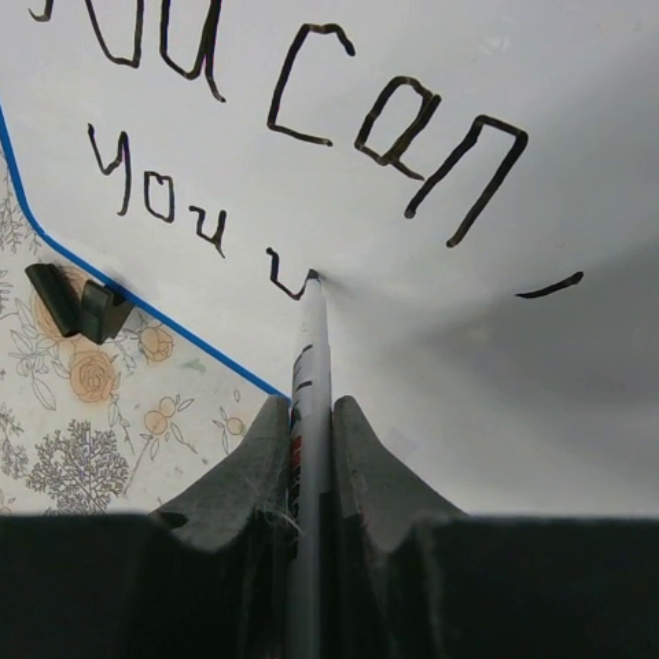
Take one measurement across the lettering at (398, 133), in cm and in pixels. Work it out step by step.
Real span ≈ 2.1 cm
Edges: (387, 163), (419, 83)
Span in pixels = sqrt((419 - 387)^2 + (163 - 83)^2) = 86 px
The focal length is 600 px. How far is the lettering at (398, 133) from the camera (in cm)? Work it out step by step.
Distance = focal length * real span / span in pixels = 600 * 2.1 / 86 = 14.7 cm
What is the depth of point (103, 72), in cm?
18.8
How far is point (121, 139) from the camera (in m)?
0.203
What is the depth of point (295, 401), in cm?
13.9
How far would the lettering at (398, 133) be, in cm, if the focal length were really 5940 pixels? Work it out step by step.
Distance = focal length * real span / span in pixels = 5940 * 2.1 / 86 = 145.0 cm
